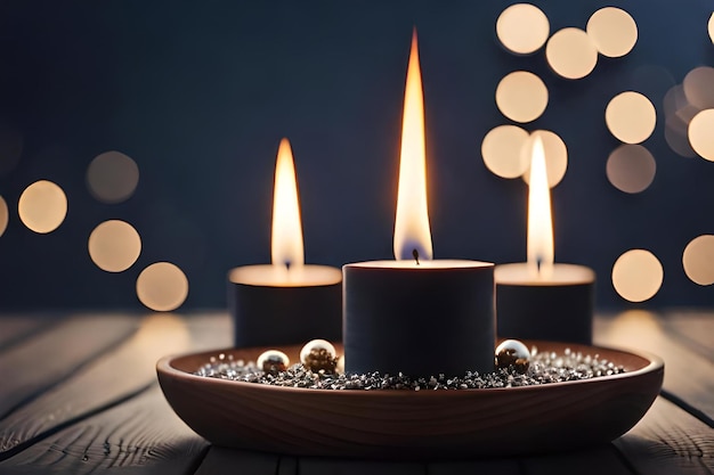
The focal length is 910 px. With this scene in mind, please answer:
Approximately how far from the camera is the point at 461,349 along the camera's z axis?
574 mm

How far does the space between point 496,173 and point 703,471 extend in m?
1.39

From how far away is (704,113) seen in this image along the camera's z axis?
1.86m

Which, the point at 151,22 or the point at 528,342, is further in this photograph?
the point at 151,22

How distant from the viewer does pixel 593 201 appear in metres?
1.90

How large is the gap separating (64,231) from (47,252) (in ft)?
0.19

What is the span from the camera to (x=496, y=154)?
74.3 inches

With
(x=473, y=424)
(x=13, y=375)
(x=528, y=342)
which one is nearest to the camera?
(x=473, y=424)

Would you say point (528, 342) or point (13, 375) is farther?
point (13, 375)

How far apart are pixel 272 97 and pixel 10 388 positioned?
113 centimetres

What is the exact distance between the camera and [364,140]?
189 cm

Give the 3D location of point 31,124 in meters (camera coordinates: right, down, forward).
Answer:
(-0.68, -0.24, 1.91)

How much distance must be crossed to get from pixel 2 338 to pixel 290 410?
2.86ft

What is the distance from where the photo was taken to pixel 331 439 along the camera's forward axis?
52 centimetres

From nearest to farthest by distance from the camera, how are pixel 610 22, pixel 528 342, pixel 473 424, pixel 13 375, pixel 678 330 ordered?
pixel 473 424 → pixel 528 342 → pixel 13 375 → pixel 678 330 → pixel 610 22

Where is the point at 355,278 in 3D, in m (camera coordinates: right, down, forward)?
(0.00, 0.03, 0.59)

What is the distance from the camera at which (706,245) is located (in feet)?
6.23

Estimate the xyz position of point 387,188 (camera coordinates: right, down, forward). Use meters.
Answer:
(0.06, -0.10, 1.90)

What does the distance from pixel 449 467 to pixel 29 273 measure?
1.61 m

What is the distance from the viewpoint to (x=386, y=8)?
1.88m

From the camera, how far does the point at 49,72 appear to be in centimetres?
190

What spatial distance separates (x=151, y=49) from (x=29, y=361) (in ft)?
3.32
